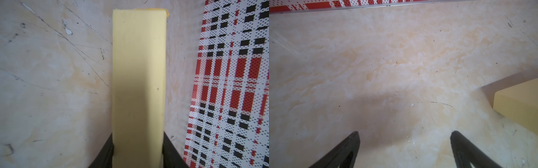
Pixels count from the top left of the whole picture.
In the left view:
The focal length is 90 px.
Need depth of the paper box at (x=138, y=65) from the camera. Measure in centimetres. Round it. 6 centimetres, roughly.
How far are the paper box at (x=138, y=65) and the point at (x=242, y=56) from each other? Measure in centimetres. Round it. ~50 centimetres
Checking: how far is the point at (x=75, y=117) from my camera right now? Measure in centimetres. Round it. I'd estimate 13 centimetres.
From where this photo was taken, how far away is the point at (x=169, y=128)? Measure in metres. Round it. Maybe 0.32 metres.
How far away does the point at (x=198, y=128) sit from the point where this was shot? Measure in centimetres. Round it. Maybe 47 centimetres.
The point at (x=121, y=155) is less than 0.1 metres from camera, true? yes
